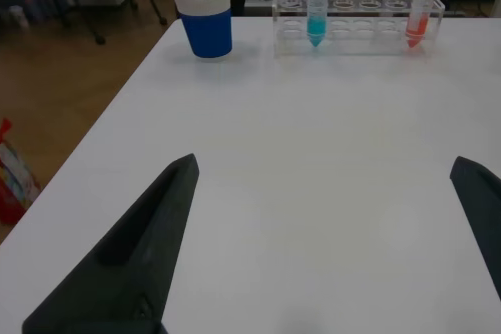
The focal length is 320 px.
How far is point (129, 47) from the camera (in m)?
2.16
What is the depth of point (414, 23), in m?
0.45
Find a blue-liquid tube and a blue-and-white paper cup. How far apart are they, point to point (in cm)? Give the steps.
Blue-liquid tube: pixel (315, 35), depth: about 46.4 cm
Blue-and-white paper cup: pixel (206, 14), depth: about 42.3 cm
Offset in the image plane: about 14.6 cm
Depth offset = 46.4 - 42.3 = 4.1 cm
Distance = sqrt(offset in the image plane^2 + depth offset^2) = sqrt(14.6^2 + 4.1^2) = 15.2 cm
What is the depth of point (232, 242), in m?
0.26
